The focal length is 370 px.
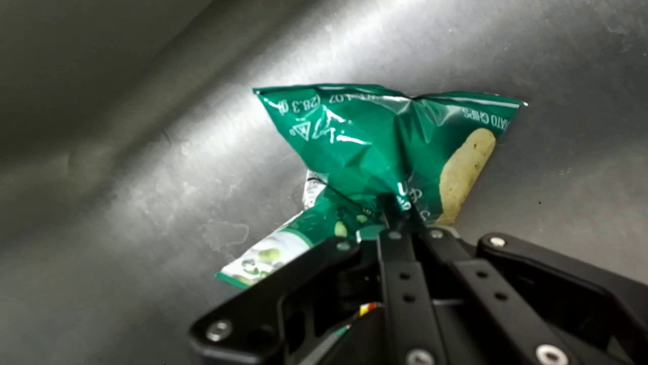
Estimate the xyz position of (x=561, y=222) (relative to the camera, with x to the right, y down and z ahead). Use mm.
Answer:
(132, 25, 209)

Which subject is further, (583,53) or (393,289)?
(583,53)

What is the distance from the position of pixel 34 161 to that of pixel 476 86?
9.52 inches

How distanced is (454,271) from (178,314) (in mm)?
221

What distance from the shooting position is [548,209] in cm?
20.8

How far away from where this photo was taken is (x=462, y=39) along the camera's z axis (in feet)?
0.614

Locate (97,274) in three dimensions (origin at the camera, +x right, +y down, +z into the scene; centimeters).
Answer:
(-14.0, 5.9, 22.5)

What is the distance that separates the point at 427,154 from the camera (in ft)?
0.504

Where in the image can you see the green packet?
(354,137)

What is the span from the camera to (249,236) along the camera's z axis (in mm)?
249

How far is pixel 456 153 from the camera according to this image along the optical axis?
0.518 feet

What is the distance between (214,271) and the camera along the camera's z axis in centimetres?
26.0

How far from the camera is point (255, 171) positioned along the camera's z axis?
0.766ft

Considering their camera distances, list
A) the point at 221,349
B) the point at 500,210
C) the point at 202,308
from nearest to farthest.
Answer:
the point at 221,349
the point at 500,210
the point at 202,308

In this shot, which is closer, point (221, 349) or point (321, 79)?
point (221, 349)

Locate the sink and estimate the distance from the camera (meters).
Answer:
[152,227], 0.254 meters

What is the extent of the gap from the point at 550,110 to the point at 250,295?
17.7 cm

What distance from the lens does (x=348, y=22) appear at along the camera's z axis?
0.194m
